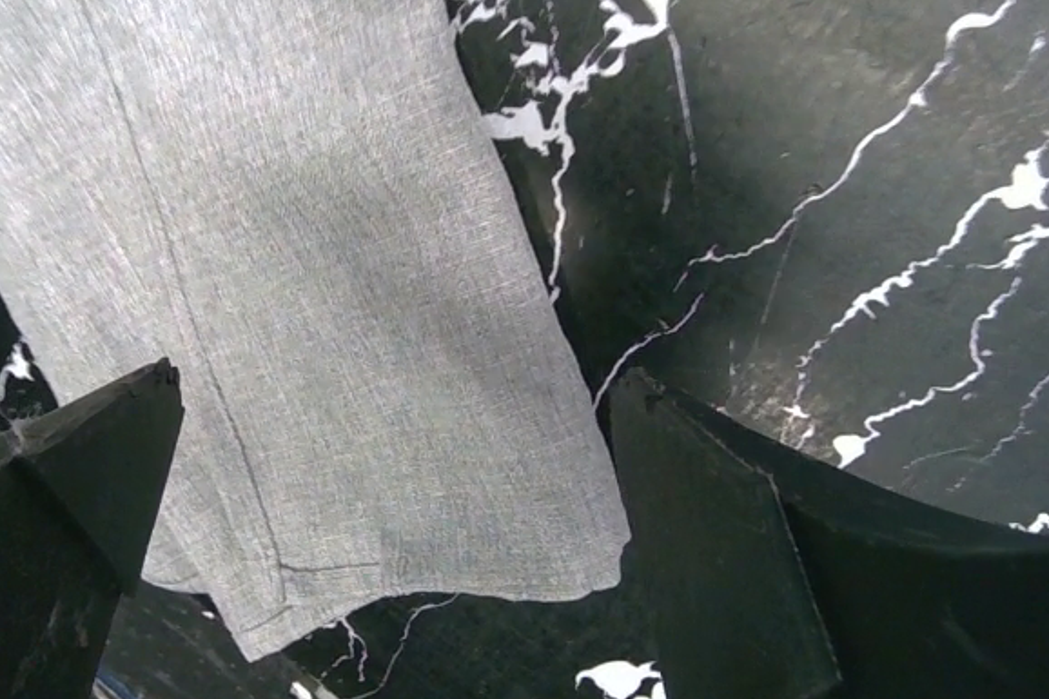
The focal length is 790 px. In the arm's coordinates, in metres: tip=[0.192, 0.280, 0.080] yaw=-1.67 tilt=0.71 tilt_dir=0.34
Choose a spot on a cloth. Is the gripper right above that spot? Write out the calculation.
Cloth: pixel (147, 15)
Where the gripper would land: (465, 315)
Gap right in the picture ≈ -0.090 m
Gap up in the picture ≈ 0.073 m
Picture right, in the arm's axes = (cos(yaw), sin(yaw)) = (cos(-1.67), sin(-1.67)) = (-0.099, -0.995)
Picture up, in the arm's axes = (-sin(yaw), cos(yaw)) = (0.995, -0.099)
Move = gap right · picture right + gap up · picture up = -0.090 · (-0.099, -0.995) + 0.073 · (0.995, -0.099) = (0.082, 0.082) m
Goal = tip + move = (0.192, 0.280) + (0.082, 0.082) = (0.274, 0.362) m
Length of the move = √(0.082² + 0.082²) = 0.116 m
Lined up (within 0.02 m)? 0.116 ≥ 0.02, so no
